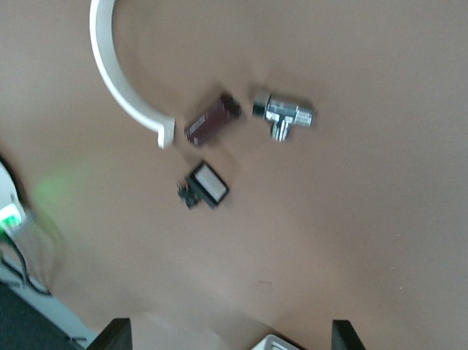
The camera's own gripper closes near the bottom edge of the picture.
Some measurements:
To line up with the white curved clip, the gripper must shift left.
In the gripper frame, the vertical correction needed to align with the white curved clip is 16.1 centimeters up.
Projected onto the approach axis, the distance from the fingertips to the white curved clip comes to 22.5 centimeters.
